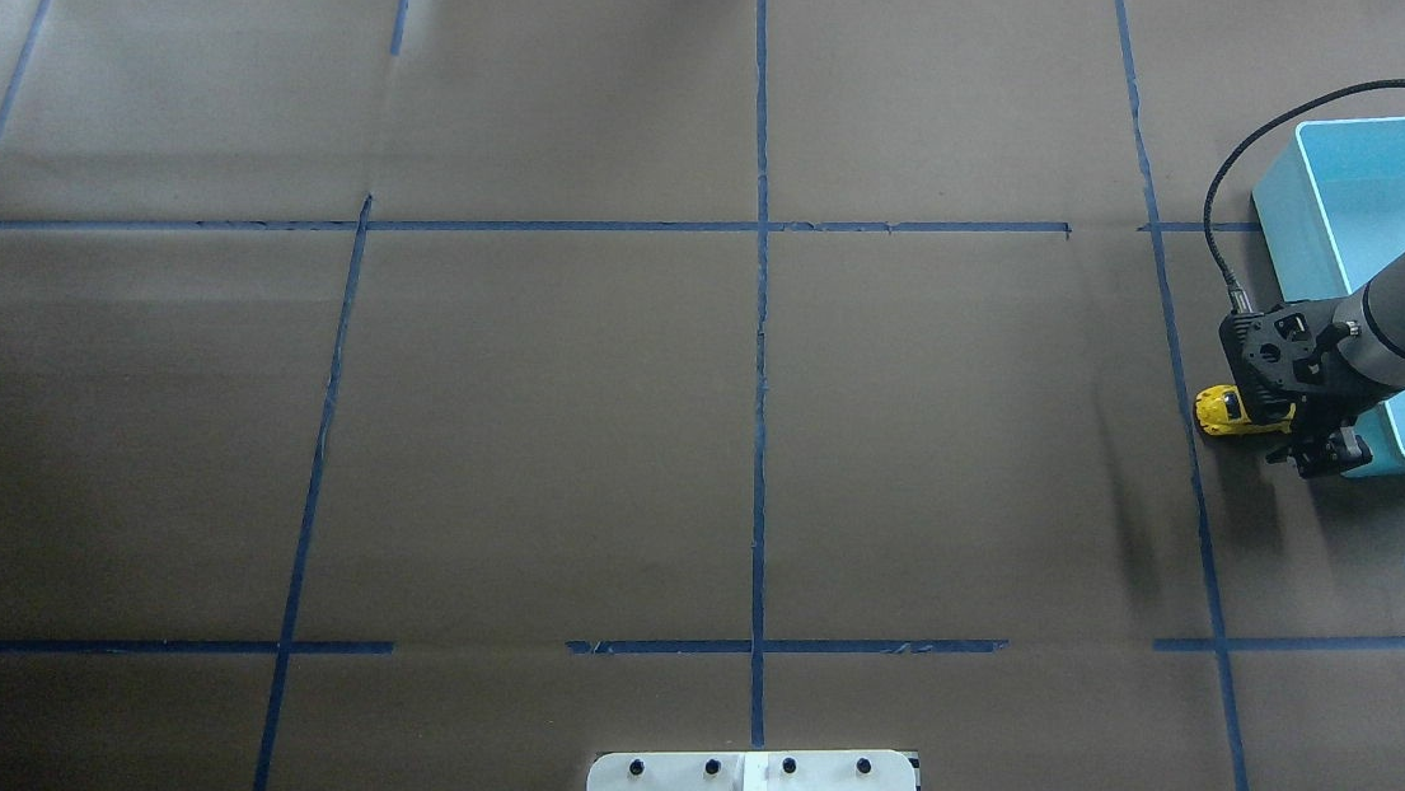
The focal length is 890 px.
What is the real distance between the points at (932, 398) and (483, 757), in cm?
49.1
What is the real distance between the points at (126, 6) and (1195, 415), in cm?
120.4
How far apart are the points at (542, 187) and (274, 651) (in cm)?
48.4
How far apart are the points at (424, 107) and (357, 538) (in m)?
0.447
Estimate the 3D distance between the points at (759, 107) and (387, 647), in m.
0.625
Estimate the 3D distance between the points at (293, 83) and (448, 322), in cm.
33.7
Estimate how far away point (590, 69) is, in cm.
96.7
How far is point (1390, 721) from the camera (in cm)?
73.8
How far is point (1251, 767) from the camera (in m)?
0.730
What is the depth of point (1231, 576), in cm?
78.3
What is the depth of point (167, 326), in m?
0.855
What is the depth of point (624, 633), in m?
0.761
